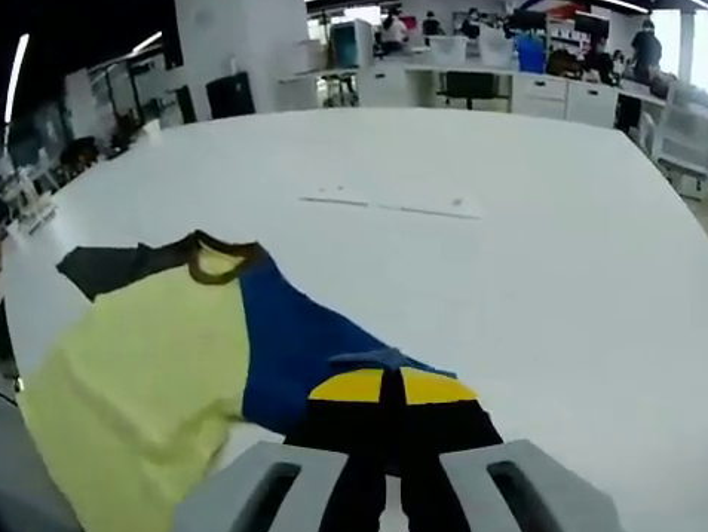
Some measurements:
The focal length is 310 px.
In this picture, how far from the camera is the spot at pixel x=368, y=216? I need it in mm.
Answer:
Estimated at 452 millimetres.
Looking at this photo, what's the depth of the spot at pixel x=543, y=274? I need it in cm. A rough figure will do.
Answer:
31 centimetres from the camera.
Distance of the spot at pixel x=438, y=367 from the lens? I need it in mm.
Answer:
Depth: 258 millimetres.
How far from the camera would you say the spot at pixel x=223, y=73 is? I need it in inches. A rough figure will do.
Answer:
Its depth is about 97 inches.
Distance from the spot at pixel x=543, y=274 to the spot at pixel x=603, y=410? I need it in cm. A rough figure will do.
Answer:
That's roughly 18 centimetres.
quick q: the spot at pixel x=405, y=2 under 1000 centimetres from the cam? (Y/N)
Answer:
Y
